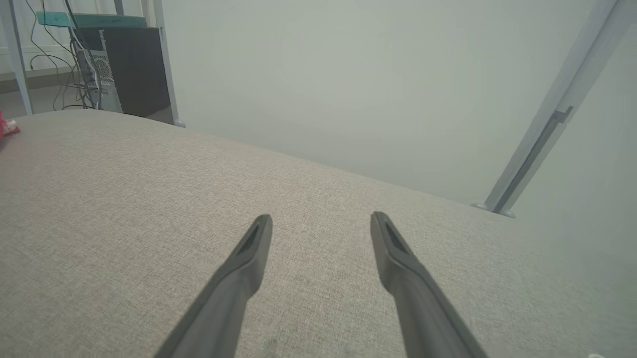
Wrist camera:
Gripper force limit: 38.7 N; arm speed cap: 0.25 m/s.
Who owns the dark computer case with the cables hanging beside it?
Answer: I can't tell from the photo who owns it.
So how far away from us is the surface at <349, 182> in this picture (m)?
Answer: 0.349
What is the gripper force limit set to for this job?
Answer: The gripper force limit is set to 38.7 N.
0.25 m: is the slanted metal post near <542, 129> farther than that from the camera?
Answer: yes
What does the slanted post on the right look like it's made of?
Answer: Metal, probably aluminium
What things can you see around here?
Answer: I can see two gripper fingers, a speckled beige surface, pale panels with metal posts, a dark computer case with cables, a teal item on top of it, and a bit of something red at the left edge.
